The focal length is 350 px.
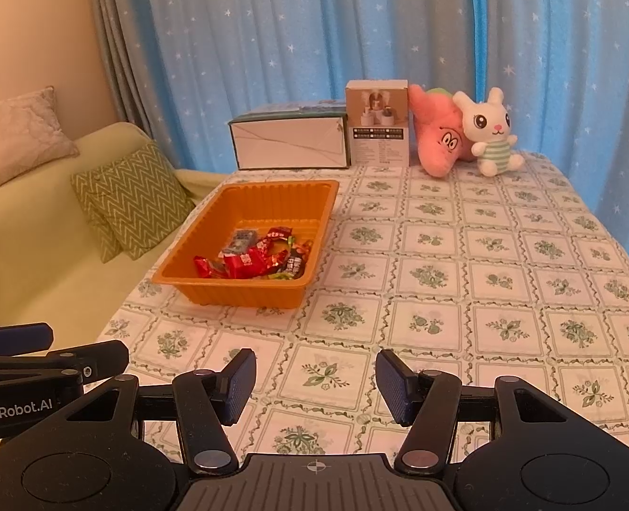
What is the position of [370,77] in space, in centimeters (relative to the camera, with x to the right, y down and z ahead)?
(16.5, -52.9, 95.2)

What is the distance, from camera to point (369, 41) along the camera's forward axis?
875 millimetres

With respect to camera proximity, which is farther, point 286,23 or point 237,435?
point 286,23

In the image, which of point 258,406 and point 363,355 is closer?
point 258,406

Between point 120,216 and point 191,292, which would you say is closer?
point 191,292

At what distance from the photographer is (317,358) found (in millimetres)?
380

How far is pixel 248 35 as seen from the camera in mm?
1036

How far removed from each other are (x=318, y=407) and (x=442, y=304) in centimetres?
20.1

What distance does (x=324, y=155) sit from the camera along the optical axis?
30.43 inches

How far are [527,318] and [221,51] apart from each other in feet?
4.184

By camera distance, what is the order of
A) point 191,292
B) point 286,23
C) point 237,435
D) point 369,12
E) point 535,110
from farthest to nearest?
point 286,23 > point 369,12 > point 535,110 > point 191,292 > point 237,435

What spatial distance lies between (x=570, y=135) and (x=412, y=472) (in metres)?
1.059

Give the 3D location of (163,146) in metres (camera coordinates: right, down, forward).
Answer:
(-0.705, -0.517, 1.506)

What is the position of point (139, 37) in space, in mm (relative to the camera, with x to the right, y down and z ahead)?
(-755, -953, 1184)

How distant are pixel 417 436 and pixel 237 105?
136.4 cm

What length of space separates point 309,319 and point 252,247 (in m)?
0.166

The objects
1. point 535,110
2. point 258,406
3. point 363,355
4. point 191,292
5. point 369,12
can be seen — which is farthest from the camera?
point 369,12

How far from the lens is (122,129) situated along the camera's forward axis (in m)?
1.350

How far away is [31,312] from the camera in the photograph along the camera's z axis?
102.0 centimetres

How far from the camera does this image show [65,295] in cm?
107.9

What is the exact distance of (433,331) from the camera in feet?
1.270

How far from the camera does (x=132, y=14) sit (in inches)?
43.73

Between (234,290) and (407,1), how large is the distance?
0.870 meters
